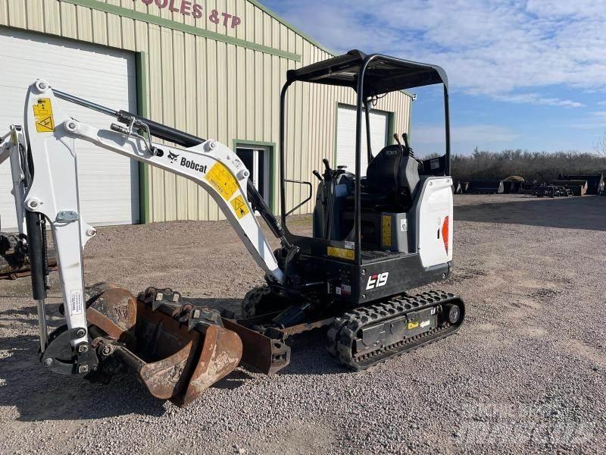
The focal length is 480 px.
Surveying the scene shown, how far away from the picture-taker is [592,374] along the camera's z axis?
4.53 meters

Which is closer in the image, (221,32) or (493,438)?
(493,438)

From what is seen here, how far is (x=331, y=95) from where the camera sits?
18.0 meters

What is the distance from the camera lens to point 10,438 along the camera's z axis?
3.31 m

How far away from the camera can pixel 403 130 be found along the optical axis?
21484mm

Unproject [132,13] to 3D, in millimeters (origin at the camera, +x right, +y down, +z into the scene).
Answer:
(-4430, -5550, 12414)

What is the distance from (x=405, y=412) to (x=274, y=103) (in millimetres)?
13715

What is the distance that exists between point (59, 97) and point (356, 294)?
298 cm

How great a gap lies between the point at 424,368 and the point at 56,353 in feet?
10.5

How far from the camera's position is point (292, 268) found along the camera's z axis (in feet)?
16.2

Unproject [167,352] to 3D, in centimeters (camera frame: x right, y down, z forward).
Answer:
(-116, 107, 409)

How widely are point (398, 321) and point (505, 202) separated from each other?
2247 cm

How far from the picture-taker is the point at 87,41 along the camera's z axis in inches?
466

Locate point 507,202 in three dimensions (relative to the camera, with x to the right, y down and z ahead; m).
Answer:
(10.65, -1.32, 24.97)

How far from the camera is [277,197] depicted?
1662cm

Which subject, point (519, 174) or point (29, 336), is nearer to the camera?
point (29, 336)

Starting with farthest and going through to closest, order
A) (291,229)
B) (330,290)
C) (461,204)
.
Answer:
1. (461,204)
2. (291,229)
3. (330,290)

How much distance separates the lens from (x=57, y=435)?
337 cm

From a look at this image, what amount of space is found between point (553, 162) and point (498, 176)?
5.75 m

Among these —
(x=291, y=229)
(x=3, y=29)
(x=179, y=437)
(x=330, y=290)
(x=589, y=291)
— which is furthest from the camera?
(x=291, y=229)

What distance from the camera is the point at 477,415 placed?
375 centimetres

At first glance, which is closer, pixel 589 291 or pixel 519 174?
pixel 589 291

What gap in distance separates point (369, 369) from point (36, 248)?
302 cm
